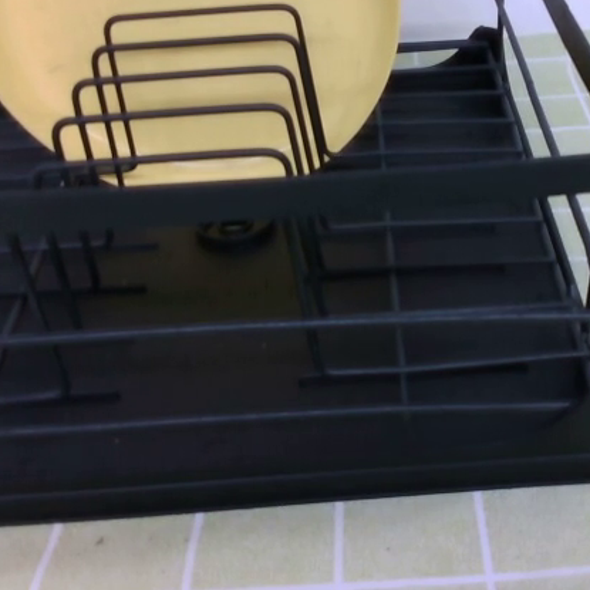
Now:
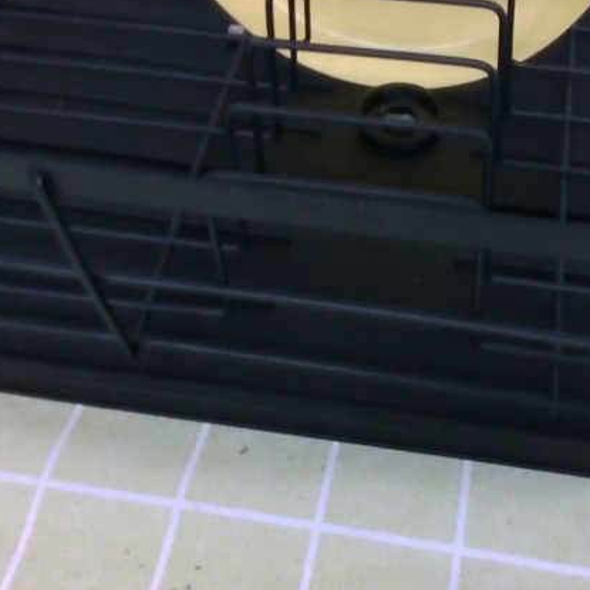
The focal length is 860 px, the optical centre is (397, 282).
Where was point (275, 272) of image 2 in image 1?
[119, 364]
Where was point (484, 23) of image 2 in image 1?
[293, 115]
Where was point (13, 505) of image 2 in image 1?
out of view
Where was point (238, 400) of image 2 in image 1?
[86, 483]
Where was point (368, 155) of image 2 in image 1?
[206, 253]
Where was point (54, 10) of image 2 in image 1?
out of view
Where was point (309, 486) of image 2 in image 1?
[173, 560]
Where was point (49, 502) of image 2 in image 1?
out of view
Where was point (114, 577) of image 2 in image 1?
out of view
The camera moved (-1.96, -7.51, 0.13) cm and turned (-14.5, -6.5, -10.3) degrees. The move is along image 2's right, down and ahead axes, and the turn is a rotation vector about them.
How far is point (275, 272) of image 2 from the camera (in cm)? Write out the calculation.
Match in image 1: (119, 364)
Lens distortion: small
Without the rotation = (119, 364) rotated by (14.5, 6.5, 10.3) degrees = (230, 105)
Shift in y = 105 - 272 = -167 px
Pixels from centre = 105 - 282 = -177 px
Depth = (focal length * move down - pixels from centre * move ahead) / shift = (860 * (-7.51) - (-177) * 0.13) / (-167) = (-6458.6 - (-23.01)) / (-167) = -6435.59 / (-167) = 38.5 cm
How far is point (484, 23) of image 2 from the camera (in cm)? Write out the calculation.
Match in image 1: (293, 115)
Lens distortion: small
Without the rotation = (293, 115) rotated by (14.5, 6.5, 10.3) degrees = (441, -134)
Shift in y = -134 - 23 = -157 px
Pixels from centre = -134 - 282 = -416 px
Depth = (focal length * move down - pixels from centre * move ahead) / shift = (860 * (-7.51) - (-416) * 0.13) / (-157) = (-6458.6 - (-54.08)) / (-157) = -6404.52 / (-157) = 40.8 cm
